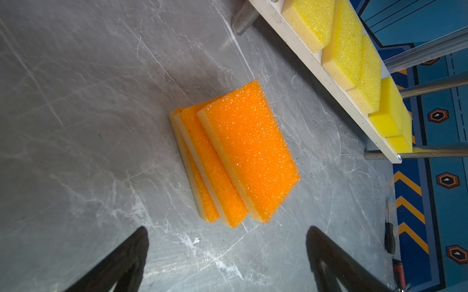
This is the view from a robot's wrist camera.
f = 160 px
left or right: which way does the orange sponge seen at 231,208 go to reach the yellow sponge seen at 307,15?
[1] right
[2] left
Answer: [1]
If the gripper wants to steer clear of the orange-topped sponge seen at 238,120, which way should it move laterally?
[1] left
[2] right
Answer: [1]
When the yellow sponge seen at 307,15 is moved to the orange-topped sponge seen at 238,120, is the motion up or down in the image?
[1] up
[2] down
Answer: [2]
